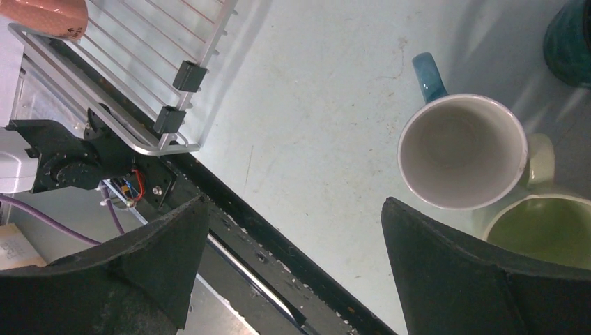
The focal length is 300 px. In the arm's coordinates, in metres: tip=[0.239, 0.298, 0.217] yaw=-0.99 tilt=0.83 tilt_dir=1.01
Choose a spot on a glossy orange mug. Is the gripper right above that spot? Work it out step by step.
Glossy orange mug: at (54, 17)
Going straight down, the gripper lands at: (372, 157)
Error right in the picture: about -0.383 m
Error up in the picture: about 0.167 m
Picture right, in the arm's axes = (cos(yaw), sin(yaw)) = (cos(-0.99), sin(-0.99)) = (0.549, -0.836)
Picture up, in the arm's axes = (-sin(yaw), cos(yaw)) = (0.836, 0.549)
Move = error right * picture right + error up * picture up = -0.383 * (0.549, -0.836) + 0.167 * (0.836, 0.549) = (-0.071, 0.412) m
Target = tip + move = (0.239, 0.298) + (-0.071, 0.412) = (0.168, 0.710) m
Distance to move = sqrt((-0.071)^2 + 0.412^2) = 0.418 m
Lined up (within 0.02 m)? 0.418 >= 0.02, so no
